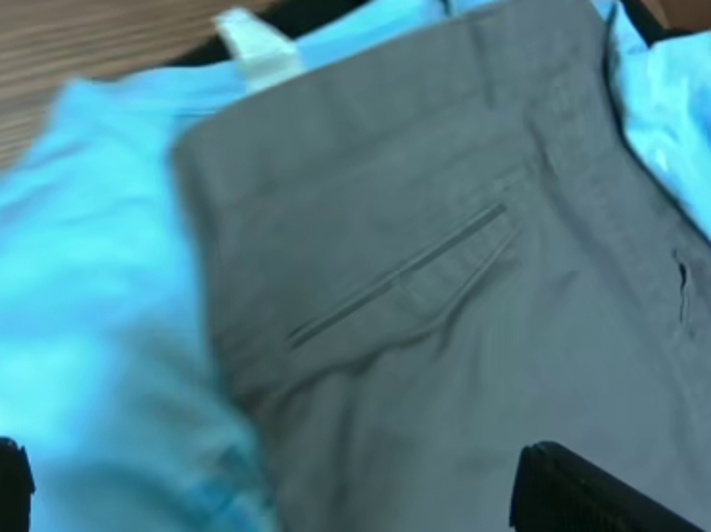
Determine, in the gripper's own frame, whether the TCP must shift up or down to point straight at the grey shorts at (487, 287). down
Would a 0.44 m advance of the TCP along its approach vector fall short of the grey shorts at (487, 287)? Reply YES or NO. NO
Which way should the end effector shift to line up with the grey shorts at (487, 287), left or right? right
